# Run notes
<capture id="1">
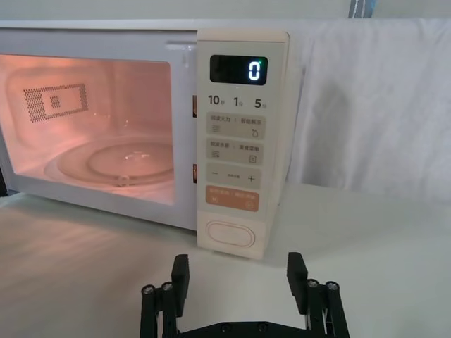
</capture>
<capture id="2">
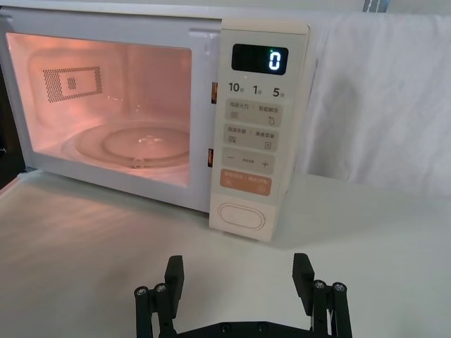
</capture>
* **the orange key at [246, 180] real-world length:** 2in
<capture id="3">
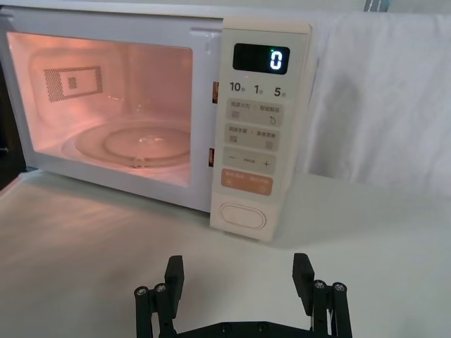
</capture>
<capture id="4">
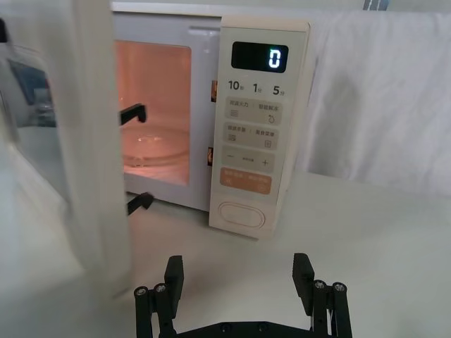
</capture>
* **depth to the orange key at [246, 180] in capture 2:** 12in
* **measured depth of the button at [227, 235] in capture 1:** 12in
